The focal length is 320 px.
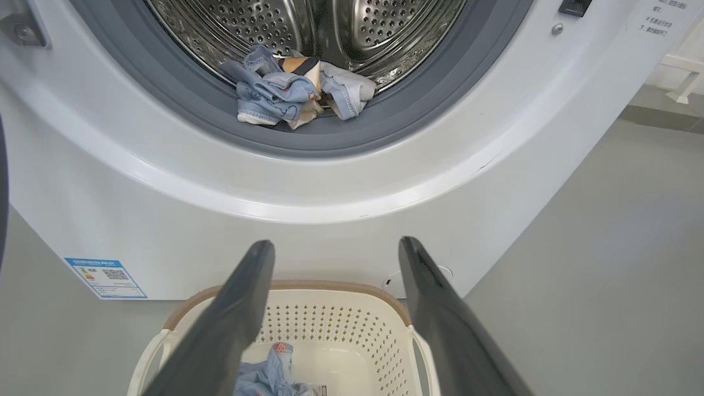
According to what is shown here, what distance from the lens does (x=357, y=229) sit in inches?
14.32

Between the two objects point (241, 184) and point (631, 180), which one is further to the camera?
point (631, 180)

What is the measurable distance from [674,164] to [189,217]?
1.382 metres

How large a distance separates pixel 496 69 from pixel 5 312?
0.677 meters

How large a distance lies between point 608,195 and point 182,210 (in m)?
0.982

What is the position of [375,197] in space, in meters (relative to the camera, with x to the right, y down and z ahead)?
(0.025, 0.000, 0.344)

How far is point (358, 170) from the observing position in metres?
0.321

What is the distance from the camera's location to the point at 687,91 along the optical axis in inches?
43.31

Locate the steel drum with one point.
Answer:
(321, 13)

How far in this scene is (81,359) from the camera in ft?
1.274

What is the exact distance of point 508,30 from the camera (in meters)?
0.231

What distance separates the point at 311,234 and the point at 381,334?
0.539 feet

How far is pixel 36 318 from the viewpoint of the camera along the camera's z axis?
409 mm

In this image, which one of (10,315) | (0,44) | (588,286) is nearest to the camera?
(0,44)

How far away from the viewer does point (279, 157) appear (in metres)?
0.299

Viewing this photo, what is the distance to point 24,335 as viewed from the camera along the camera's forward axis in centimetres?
39.3

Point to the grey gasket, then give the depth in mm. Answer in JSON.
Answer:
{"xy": [193, 109], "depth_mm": 251}

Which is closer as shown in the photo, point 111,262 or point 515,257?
point 111,262

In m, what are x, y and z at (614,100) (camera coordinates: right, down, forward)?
(0.224, -0.083, 0.263)
